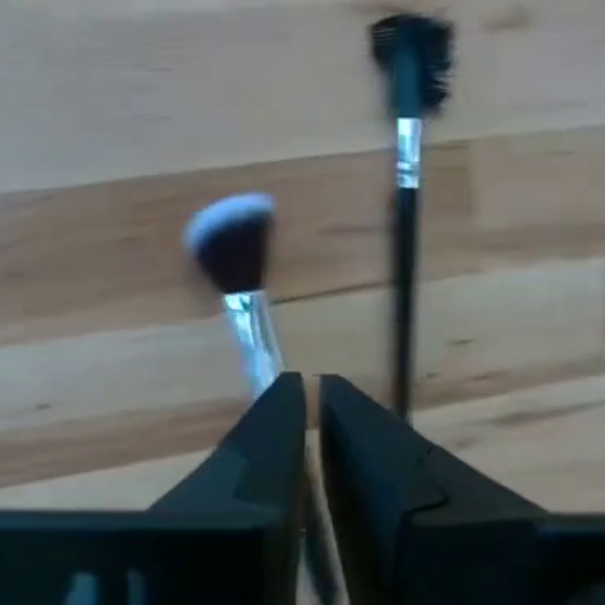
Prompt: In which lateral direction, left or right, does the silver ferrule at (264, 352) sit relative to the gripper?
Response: Hmm, left.

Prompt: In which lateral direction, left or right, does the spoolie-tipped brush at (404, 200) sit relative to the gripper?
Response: Hmm, right.

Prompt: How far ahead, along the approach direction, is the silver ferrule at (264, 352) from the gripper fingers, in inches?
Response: 2.4 inches forward.

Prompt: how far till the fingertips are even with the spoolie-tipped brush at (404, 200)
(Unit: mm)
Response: Close to 73 millimeters.

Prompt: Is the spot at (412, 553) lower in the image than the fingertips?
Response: Yes.

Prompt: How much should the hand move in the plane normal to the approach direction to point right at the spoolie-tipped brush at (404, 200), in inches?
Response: Shift 1.2 inches right and 1.1 inches up.

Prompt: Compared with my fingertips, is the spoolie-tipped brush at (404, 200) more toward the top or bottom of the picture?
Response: The spoolie-tipped brush at (404, 200) is closer to the top edge than the fingertips.

